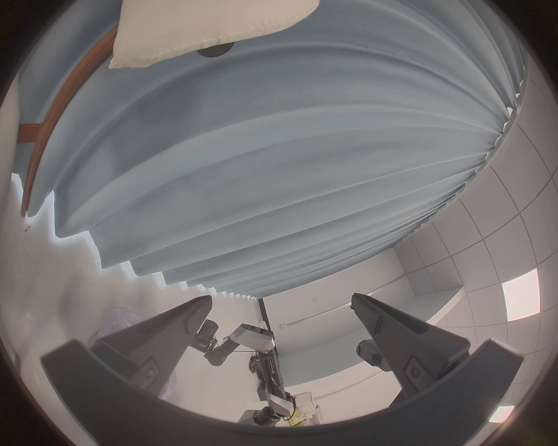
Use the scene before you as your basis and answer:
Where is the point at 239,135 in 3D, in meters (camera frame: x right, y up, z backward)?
(-0.061, 0.137, -0.210)

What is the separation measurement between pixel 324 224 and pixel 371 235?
604mm

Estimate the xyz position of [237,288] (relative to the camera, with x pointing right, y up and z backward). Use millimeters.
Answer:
(-384, -624, -1336)

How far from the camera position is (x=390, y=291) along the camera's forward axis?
2.202 m

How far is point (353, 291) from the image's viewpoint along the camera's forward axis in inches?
92.26

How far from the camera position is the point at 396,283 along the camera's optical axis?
7.347ft

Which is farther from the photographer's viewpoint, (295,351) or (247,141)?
(295,351)

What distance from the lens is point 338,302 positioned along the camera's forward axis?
7.493ft

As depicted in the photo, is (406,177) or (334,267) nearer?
(406,177)

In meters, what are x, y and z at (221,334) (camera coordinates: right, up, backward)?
(-0.468, -0.914, -1.018)

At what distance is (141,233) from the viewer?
31.9 centimetres

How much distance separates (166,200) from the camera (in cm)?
31.4

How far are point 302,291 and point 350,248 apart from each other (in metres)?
1.628

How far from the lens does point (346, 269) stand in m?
2.511

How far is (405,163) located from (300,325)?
2644 millimetres

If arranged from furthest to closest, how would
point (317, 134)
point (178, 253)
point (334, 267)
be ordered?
point (334, 267), point (178, 253), point (317, 134)

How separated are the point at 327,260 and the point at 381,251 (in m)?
1.932

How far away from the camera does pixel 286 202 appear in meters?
0.353

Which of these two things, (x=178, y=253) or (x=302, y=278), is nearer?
(x=178, y=253)

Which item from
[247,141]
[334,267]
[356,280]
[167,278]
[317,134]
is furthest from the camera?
[356,280]

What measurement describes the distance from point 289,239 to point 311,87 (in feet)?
1.859

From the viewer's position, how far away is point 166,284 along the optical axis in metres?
0.665

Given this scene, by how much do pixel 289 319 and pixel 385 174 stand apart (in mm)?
2603
